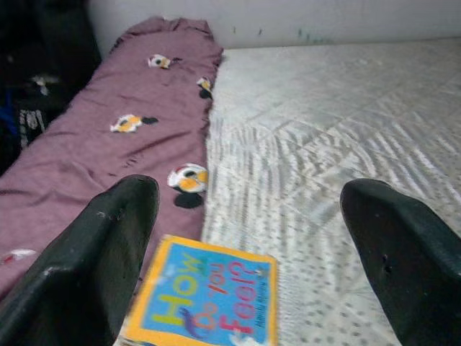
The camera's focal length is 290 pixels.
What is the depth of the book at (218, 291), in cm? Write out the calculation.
Real size ≈ 18.9 cm
Edges: (140, 291), (276, 291)
Size in the image = 276 - 140 = 136 px
Depth = focal length · real size / size in the image = 290 · 18.9 / 136 = 40.3 cm
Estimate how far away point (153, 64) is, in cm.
112.2
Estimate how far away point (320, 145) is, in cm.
70.1
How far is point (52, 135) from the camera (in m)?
0.79
